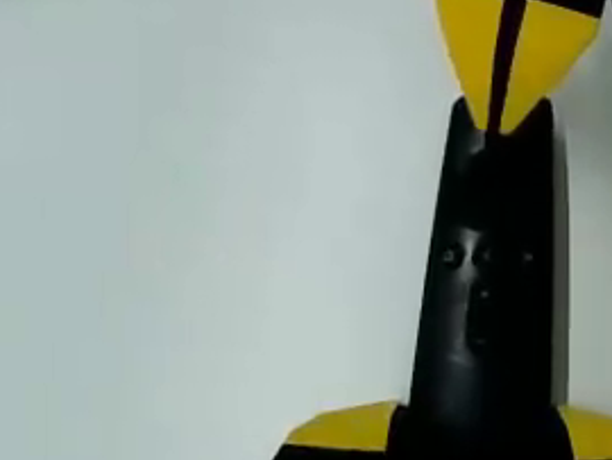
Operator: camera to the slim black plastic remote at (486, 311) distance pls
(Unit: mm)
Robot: About 120 mm.
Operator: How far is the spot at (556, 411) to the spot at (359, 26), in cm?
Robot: About 19.7 cm.
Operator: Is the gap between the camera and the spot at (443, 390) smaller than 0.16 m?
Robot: Yes.
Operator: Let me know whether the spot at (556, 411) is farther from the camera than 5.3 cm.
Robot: Yes.
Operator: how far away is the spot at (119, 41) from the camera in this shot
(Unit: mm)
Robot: About 296 mm.
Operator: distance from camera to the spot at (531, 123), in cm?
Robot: About 14.4 cm.
